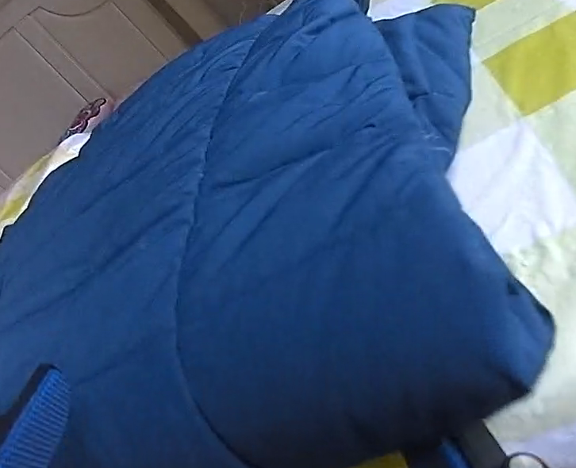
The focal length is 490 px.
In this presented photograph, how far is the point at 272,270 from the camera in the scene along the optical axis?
122 mm

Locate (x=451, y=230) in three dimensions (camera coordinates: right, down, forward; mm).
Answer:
(34, -1, 98)

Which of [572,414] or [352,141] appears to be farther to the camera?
[352,141]

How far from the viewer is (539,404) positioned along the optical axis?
0.321 feet

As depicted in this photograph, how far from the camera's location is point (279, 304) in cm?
11.4

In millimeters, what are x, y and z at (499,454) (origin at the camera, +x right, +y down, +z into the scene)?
(41, 41, 81)

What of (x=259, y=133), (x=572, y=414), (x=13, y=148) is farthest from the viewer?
(x=13, y=148)

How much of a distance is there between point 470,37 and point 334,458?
213 mm

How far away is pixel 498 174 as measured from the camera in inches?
6.22

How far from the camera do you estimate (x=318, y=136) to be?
6.04 inches

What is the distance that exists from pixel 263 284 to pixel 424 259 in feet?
0.136

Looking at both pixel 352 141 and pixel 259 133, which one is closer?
pixel 352 141

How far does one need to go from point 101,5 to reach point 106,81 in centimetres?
25.7

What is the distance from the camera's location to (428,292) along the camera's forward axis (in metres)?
0.093

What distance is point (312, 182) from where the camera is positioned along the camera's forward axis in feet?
0.446

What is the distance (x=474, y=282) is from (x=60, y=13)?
1552mm

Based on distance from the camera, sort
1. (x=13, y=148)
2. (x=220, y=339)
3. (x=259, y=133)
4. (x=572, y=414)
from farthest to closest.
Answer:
(x=13, y=148), (x=259, y=133), (x=220, y=339), (x=572, y=414)

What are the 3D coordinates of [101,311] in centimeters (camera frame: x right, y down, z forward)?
(-6.3, 2.6, 15.8)

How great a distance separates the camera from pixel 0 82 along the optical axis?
1443mm

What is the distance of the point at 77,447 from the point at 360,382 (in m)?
0.093

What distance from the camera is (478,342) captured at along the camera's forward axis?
0.083 meters

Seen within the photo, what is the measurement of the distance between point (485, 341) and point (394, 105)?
9.0 cm

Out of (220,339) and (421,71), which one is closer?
(220,339)
